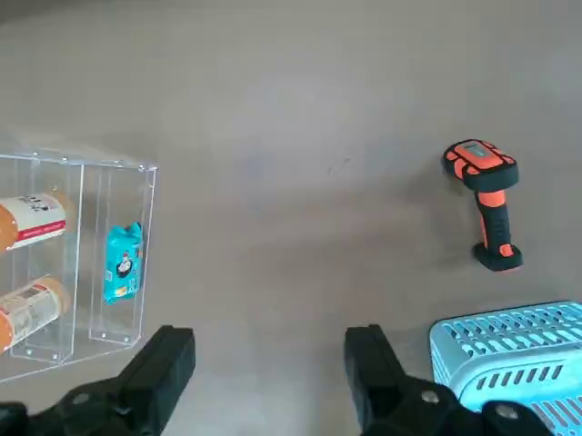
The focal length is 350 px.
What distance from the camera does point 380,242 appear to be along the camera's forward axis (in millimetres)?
581

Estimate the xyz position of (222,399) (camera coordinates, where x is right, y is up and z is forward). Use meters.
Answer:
(-0.132, -0.329, 0.647)

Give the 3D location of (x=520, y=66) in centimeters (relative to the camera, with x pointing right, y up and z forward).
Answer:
(34.0, 23.3, 52.3)

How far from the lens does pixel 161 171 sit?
570 mm

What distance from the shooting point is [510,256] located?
50.4 centimetres

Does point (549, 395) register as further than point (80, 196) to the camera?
Yes

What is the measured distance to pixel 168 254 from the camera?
1.958 feet

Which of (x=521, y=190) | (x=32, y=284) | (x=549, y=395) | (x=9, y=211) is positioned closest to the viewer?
(x=9, y=211)

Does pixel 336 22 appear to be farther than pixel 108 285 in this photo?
No

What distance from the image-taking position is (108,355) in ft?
2.09

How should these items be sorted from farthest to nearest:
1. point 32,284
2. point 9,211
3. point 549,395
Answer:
point 549,395
point 32,284
point 9,211

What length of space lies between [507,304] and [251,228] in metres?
0.46

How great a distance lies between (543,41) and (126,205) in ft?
2.27

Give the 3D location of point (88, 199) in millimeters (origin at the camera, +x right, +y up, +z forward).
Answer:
(-341, 37, 582)

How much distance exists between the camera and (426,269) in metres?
0.59

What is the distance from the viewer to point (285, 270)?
1.953 ft

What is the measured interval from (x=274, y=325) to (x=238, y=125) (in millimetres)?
343

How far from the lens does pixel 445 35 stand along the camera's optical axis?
0.52m

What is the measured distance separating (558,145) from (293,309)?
0.50m

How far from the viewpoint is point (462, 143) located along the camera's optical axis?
53.6 cm

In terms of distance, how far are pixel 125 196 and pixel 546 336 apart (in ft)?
2.21

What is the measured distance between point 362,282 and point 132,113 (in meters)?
0.46

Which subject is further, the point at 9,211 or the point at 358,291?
the point at 358,291
